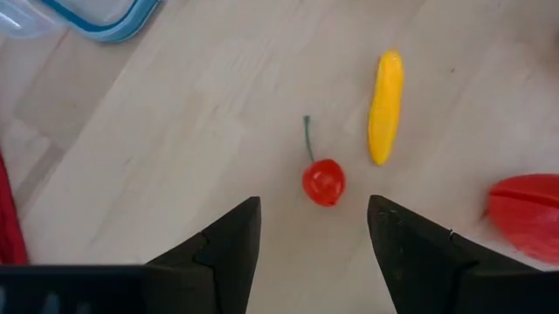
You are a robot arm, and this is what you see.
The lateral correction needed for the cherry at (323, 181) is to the right.
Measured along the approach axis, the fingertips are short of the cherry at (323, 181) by 0.04 m.
